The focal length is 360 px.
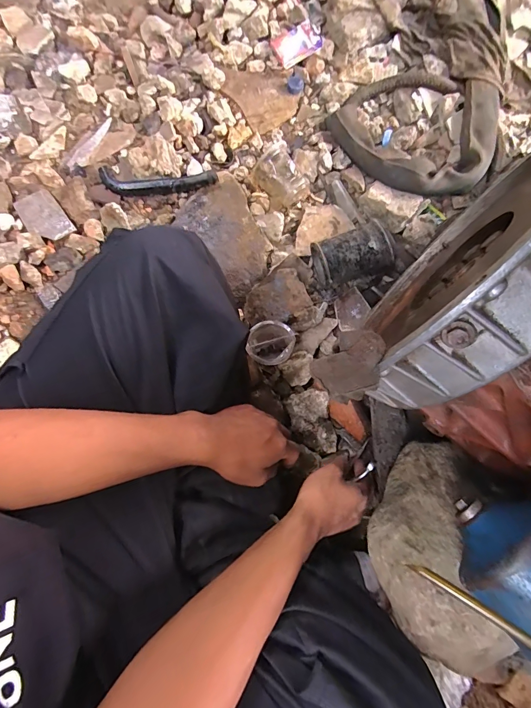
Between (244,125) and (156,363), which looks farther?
(244,125)

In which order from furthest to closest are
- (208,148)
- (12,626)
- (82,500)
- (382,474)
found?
(208,148) → (382,474) → (82,500) → (12,626)

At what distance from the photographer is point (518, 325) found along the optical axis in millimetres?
252

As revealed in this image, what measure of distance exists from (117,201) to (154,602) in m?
0.630

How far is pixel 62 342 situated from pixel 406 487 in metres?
0.429

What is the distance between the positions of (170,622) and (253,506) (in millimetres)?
146

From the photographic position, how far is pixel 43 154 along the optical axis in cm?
66.8

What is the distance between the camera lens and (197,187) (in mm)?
664

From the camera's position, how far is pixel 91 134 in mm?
685

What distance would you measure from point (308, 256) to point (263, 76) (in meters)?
0.404

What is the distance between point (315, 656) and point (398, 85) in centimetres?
90.5

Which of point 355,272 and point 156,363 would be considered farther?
point 355,272

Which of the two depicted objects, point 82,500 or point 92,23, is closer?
point 82,500

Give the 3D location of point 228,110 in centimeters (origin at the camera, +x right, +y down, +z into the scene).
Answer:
(-7.4, -48.1, 71.3)

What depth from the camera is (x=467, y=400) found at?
0.332 metres

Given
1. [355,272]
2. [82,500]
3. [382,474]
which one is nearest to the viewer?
[82,500]

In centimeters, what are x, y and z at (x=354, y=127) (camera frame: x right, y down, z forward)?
(16.7, -42.7, 68.2)

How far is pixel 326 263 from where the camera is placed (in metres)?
0.592

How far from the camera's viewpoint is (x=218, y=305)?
1.174ft

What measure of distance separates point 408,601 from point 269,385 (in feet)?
1.123

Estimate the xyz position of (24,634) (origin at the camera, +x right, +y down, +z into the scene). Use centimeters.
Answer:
(-19.1, 22.2, 28.6)

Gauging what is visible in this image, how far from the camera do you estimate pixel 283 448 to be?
413 mm

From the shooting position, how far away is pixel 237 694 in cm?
30.7
